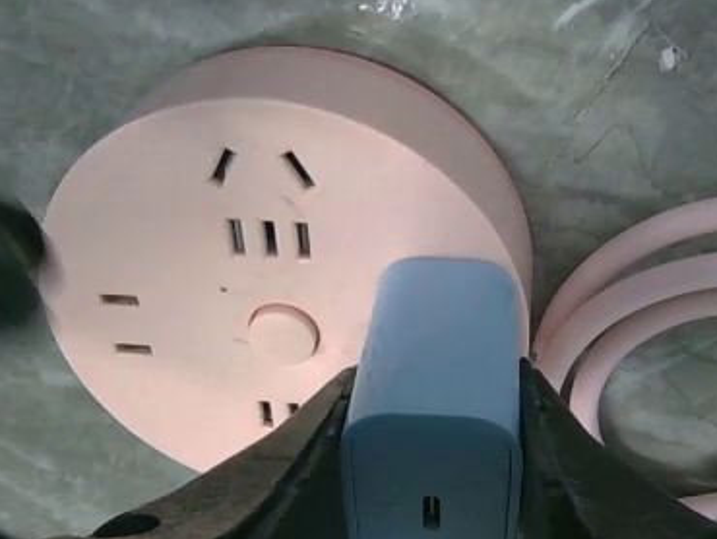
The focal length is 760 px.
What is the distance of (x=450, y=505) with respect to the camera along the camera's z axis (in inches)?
4.52

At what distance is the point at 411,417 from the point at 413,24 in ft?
0.267

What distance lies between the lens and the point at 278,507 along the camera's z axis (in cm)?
8.9

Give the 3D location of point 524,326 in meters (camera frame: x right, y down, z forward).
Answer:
(0.032, 0.011, 0.143)

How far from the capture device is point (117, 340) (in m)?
0.171

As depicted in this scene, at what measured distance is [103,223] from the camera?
0.508 feet

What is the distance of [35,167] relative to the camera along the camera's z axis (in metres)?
0.192

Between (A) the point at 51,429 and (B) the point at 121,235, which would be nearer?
(B) the point at 121,235

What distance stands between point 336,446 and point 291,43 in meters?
0.084

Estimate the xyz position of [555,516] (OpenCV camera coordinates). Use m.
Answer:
(0.022, 0.028, 0.084)

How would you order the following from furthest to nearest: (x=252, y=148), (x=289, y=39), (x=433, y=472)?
(x=289, y=39) → (x=252, y=148) → (x=433, y=472)

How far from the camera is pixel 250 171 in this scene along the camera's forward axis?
14.1 cm

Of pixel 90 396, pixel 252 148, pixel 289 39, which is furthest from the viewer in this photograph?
pixel 90 396

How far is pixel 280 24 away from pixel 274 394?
77 millimetres

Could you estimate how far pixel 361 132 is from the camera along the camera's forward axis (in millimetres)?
133

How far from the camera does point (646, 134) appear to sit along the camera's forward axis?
5.88 inches

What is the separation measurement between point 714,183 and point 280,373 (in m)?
0.100

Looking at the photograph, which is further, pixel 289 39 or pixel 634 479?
pixel 289 39

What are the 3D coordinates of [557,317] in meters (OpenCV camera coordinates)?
(0.046, 0.011, 0.173)

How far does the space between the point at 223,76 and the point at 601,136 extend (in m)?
0.075

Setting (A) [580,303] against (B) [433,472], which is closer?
(B) [433,472]

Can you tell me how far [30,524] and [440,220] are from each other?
20.9 cm

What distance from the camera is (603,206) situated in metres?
0.160
